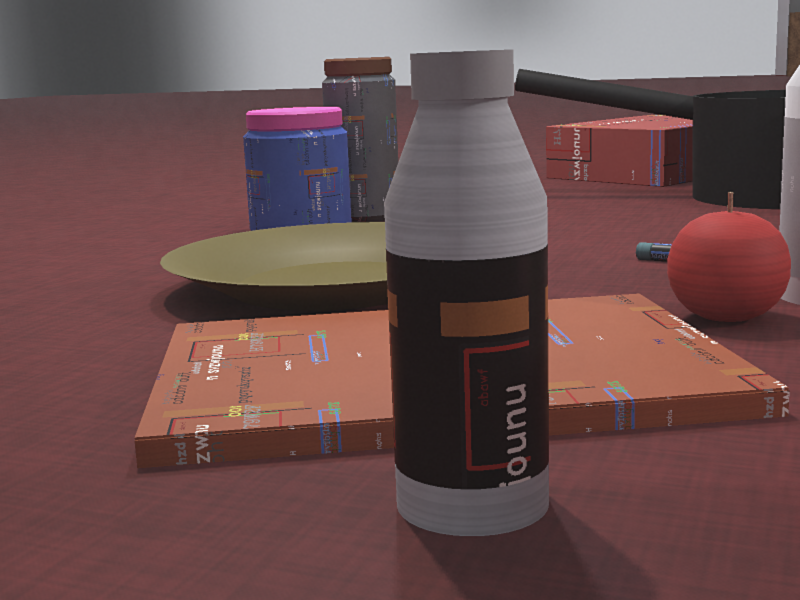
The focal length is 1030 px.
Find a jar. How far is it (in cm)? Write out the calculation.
Position in the image: (296, 167)
Edge pixels: (246, 170), (348, 163)
Span in pixels = sqrt((348 - 246)^2 + (170 - 163)^2) = 102 px
Actual span ≈ 8.2 cm
Distance = focal length * actual span / span in pixels = 1030 * 8.2 / 102 = 82.8 cm
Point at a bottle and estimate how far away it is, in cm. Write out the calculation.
Position in the image: (468, 304)
Edge pixels: (460, 51), (476, 535)
Span in pixels = sqrt((476 - 460)^2 + (535 - 51)^2) = 484 px
Actual span ≈ 14.1 cm
Distance = focal length * actual span / span in pixels = 1030 * 14.1 / 484 = 30.0 cm
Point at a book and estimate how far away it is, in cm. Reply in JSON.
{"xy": [348, 386], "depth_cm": 41.8}
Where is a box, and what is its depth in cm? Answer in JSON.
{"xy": [622, 151], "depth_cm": 110.0}
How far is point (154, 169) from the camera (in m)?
1.470
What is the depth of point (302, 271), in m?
0.690
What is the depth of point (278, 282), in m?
0.658
